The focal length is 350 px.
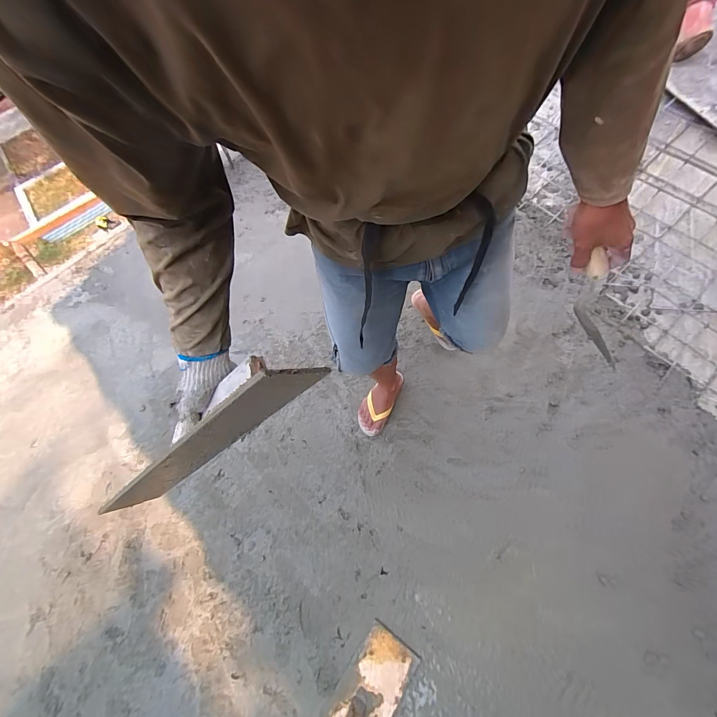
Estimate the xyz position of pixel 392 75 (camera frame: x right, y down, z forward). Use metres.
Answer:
(0.019, -0.158, 0.192)

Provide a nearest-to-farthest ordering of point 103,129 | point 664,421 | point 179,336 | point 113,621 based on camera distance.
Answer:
point 103,129 → point 179,336 → point 113,621 → point 664,421

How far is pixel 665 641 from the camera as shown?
95.2 centimetres

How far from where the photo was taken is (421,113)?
0.223 m

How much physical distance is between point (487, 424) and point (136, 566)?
128.5cm

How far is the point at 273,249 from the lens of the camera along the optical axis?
1.632 m

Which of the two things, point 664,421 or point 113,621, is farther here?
point 664,421

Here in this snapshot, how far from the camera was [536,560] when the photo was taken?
1057 mm

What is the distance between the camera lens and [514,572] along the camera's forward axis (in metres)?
1.048

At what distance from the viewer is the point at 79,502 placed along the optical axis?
124.1 cm

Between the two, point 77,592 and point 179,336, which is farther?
point 77,592

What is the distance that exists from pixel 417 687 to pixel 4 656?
4.180 feet

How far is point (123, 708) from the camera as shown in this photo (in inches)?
38.76

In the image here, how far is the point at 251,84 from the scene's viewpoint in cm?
18.7

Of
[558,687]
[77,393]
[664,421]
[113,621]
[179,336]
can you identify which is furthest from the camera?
[77,393]

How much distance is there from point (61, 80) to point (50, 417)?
1.675 meters

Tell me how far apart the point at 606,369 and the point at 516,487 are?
567 millimetres

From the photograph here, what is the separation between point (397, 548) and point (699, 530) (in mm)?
936

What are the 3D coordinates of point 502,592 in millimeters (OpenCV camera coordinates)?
(428, 697, 1028)

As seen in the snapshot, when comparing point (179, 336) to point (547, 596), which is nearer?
point (179, 336)

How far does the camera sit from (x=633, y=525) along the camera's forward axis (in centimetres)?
107.1

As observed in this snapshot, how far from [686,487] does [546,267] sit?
970 mm

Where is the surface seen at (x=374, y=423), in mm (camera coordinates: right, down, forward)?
(57, 227, 1212)
